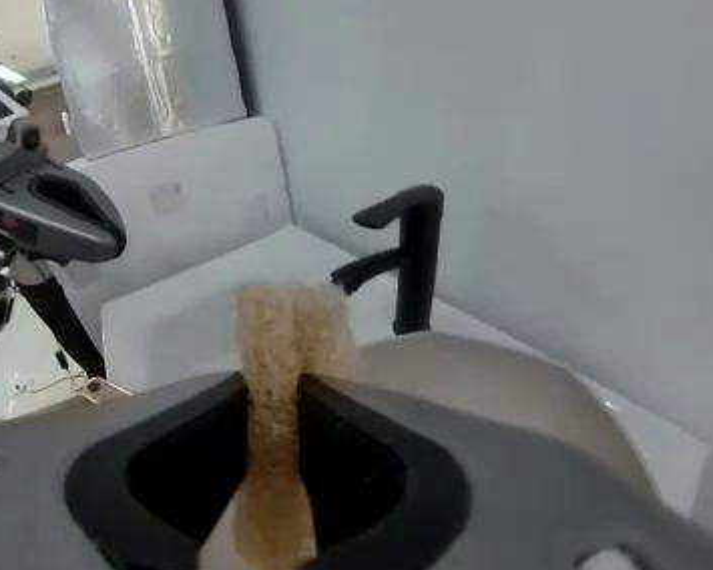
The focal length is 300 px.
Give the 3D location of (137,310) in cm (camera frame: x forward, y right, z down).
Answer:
(41.4, -34.7, 5.6)

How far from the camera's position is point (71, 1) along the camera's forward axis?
0.225 m

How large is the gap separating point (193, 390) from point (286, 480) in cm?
4.8

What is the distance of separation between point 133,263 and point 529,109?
2.034 feet

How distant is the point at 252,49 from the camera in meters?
0.472

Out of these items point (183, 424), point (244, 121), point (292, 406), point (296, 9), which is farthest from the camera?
point (244, 121)

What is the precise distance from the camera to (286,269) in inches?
19.64

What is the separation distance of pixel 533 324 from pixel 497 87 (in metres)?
0.254

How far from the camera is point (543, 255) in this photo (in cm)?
30.5

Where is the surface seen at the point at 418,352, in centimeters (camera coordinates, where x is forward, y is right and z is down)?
(29.9, 5.9, 6.4)

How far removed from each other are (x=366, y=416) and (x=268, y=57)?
617 millimetres

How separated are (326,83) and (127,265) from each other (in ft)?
1.563

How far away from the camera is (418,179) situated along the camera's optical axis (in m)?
0.377

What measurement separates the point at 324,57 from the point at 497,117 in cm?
27.7

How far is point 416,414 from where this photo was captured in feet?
0.268

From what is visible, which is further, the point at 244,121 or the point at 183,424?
the point at 244,121

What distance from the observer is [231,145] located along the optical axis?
50.3cm

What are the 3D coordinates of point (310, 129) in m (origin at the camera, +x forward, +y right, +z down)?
(0.476, -0.072, -0.269)

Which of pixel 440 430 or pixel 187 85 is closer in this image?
pixel 440 430

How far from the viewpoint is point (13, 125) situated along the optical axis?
0.112 meters

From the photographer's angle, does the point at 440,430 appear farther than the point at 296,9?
No

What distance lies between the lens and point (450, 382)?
28.7 cm

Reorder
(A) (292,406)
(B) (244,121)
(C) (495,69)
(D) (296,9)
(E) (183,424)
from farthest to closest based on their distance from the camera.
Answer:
(B) (244,121) > (D) (296,9) > (C) (495,69) > (A) (292,406) > (E) (183,424)
